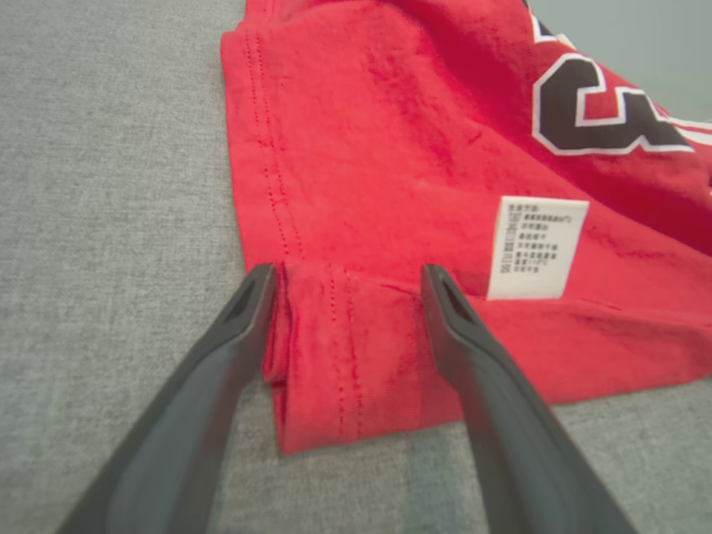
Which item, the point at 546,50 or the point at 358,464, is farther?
the point at 546,50

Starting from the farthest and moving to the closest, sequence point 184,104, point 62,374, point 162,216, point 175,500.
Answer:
point 184,104 > point 162,216 > point 62,374 > point 175,500

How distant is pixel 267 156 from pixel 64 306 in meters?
0.08

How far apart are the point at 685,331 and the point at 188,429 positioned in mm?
157

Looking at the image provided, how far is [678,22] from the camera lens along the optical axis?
64.8 cm

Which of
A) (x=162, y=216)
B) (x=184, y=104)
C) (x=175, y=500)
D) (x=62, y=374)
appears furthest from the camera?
(x=184, y=104)

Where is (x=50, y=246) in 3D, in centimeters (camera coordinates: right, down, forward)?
(-8.7, -0.6, 9.6)

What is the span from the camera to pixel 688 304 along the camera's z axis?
0.15m

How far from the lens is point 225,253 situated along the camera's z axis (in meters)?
0.11

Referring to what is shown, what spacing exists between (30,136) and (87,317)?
3.04 inches

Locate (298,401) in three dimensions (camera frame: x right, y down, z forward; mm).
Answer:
(-14, 32, 86)

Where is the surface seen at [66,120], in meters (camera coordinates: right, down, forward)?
(-0.106, -0.054, 0.123)

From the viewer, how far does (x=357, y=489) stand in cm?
8.8

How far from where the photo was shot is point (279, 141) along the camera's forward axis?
13.5cm

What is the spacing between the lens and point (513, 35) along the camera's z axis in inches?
5.85

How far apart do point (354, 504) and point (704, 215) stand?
18.3cm

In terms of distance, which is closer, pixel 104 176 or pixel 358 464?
pixel 358 464

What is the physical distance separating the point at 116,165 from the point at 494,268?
0.13m

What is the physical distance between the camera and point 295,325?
9.4cm

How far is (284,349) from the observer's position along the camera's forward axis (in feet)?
0.31

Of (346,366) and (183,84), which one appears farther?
(183,84)

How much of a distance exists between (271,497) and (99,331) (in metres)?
0.06

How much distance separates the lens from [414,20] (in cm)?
16.0
